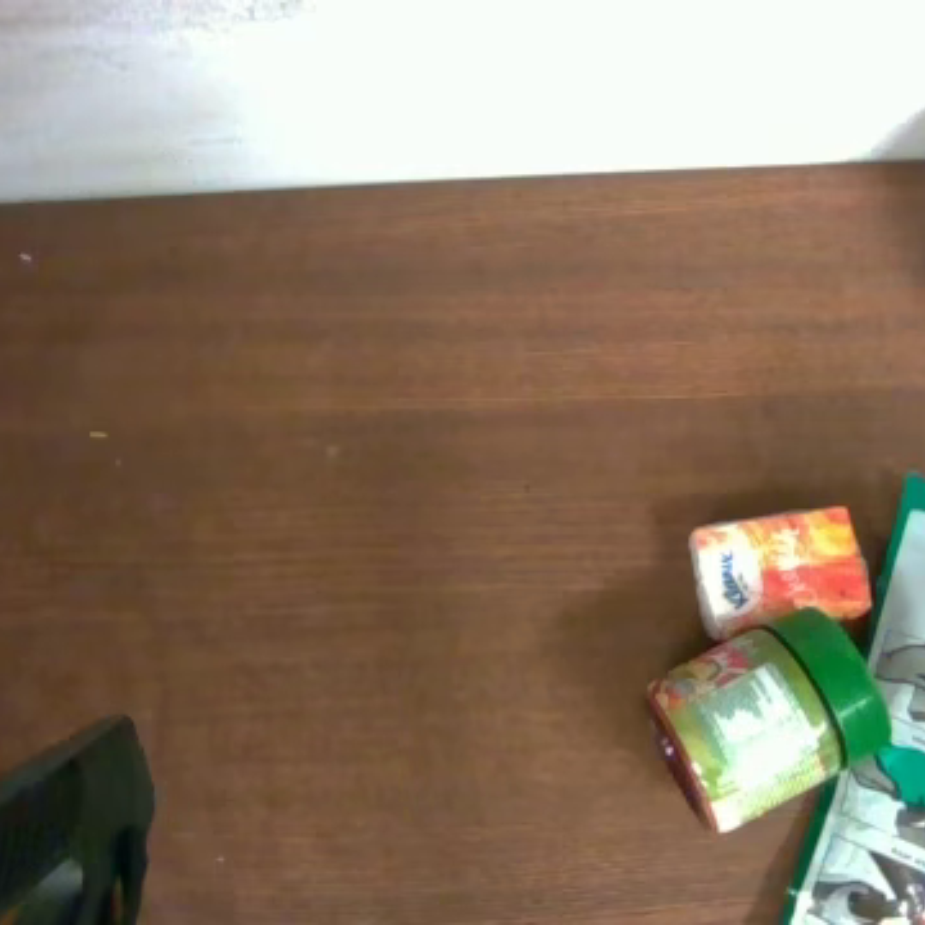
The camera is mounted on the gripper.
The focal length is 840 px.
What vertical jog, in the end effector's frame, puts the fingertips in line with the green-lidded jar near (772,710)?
15.9 cm down
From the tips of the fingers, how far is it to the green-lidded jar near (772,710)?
25.4 cm
